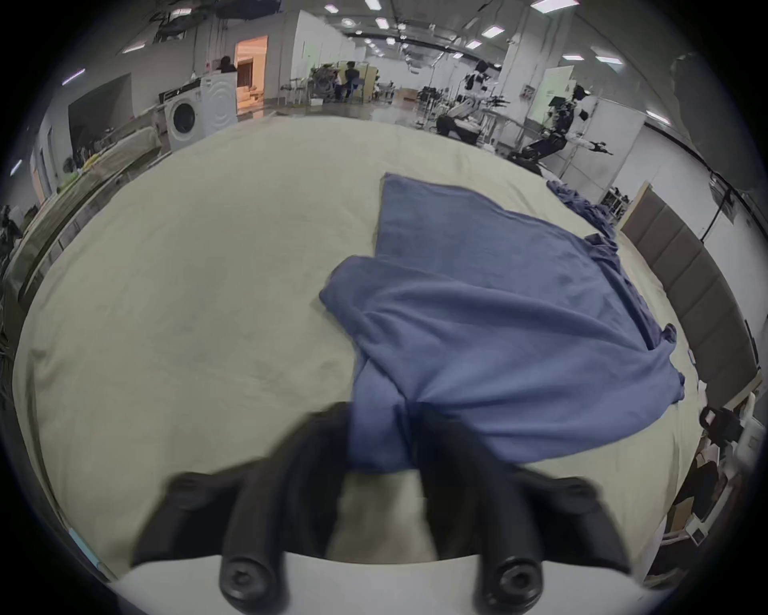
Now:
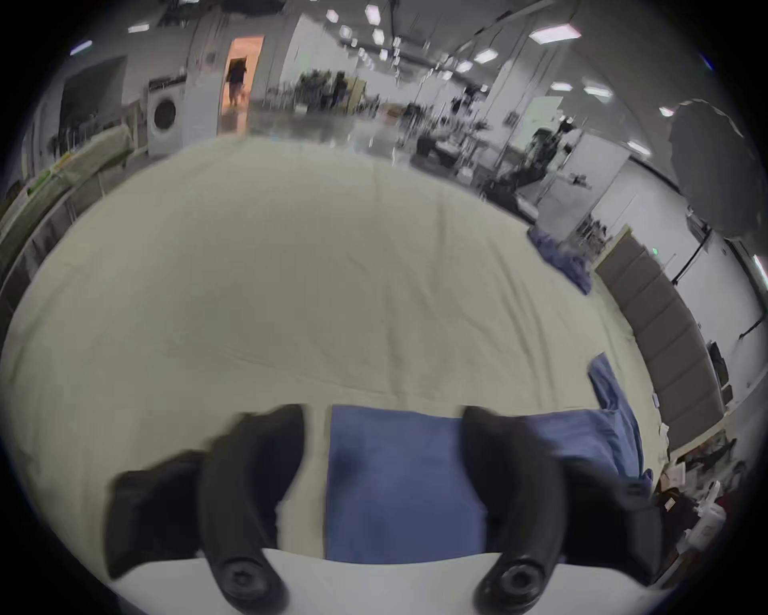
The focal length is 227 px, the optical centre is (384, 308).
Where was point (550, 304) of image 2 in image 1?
[569, 230]
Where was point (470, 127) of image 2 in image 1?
[487, 103]
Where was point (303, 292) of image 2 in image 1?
[344, 185]
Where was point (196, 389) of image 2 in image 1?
[252, 231]
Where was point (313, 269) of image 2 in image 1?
[351, 176]
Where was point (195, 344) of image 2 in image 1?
[255, 211]
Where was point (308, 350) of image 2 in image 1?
[349, 209]
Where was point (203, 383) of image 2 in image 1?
[258, 228]
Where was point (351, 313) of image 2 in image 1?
[383, 196]
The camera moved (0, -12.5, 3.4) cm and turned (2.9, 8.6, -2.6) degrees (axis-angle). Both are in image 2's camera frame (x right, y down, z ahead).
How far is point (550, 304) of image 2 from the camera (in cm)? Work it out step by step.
Match in image 1: (569, 230)
Lens distortion: too large to triangulate
Depth by eye ≈ 39.6 cm
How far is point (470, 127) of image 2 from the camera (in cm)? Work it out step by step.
Match in image 1: (487, 103)
Lens distortion: too large to triangulate
Depth by eye ≈ 275.7 cm
